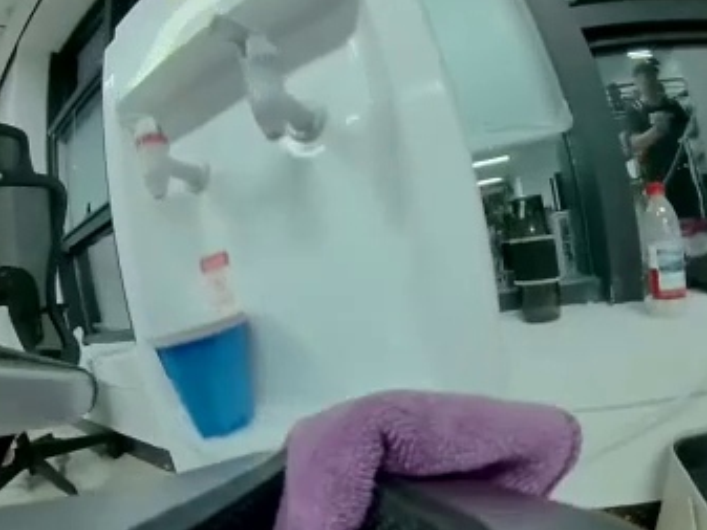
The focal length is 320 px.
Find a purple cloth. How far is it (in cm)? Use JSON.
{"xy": [519, 447], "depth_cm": 6.8}
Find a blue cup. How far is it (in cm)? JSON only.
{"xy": [206, 363], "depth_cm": 19.5}
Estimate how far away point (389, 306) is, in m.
0.19
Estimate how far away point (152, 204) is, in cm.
27.0
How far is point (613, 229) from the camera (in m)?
0.51
